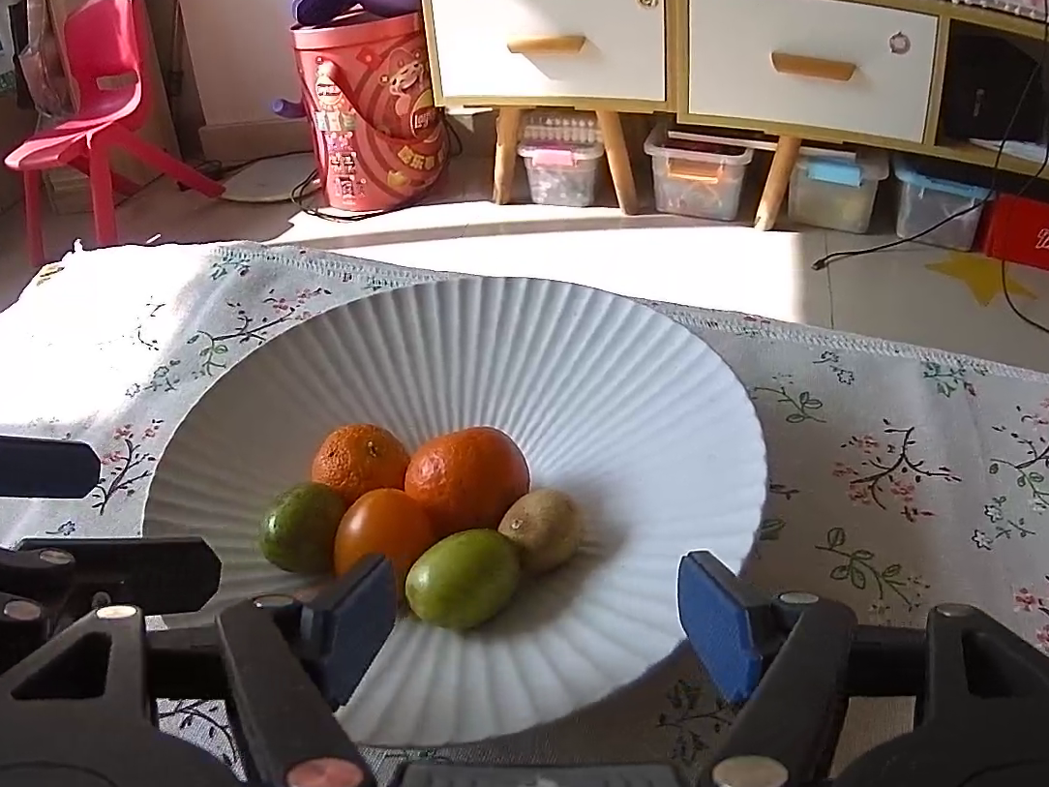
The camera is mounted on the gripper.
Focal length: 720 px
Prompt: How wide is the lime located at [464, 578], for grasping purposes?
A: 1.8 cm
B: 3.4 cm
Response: B

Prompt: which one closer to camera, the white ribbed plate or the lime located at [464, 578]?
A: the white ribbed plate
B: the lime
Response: B

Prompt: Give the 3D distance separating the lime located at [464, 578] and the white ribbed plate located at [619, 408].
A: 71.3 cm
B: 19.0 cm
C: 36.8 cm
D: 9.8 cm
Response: D

